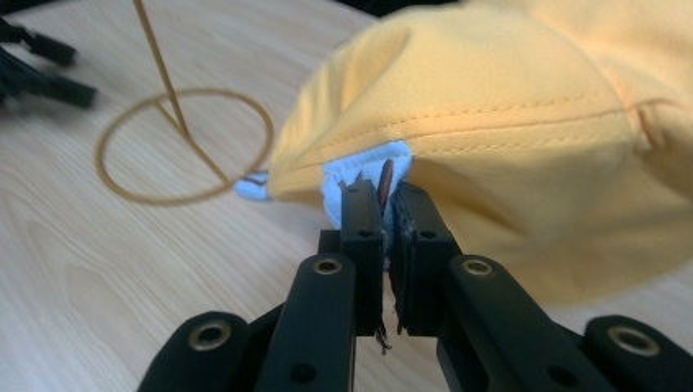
> Estimate depth: the surface at <409, 106>. Report lengths in centimeters. Format: JSON
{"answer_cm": 10.3}
> Is the cap seen at <525, 138> less than 5 cm out from the lens? Format: JSON
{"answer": false}
> What's the distance from my viewpoint to the surface at <87, 358>? Report lengths in centimeters. Format: JSON
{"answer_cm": 21.6}
> Looking at this photo, what's the depth of the surface at <49, 193>? Report lengths in centimeters. Format: JSON
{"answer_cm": 29.3}
> What's the z-distance of the surface at <85, 293> from the camera? Report lengths in centimeters. Format: JSON
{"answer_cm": 24.1}
> Measure how much further back the surface at <263, 22> is relative to the surface at <82, 134>. Report lengths in centimeters. Format: JSON
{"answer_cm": 16.2}
> Please tell me the depth of the surface at <178, 204> as seen from the camera. Report lengths in centimeters. Format: JSON
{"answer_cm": 29.2}
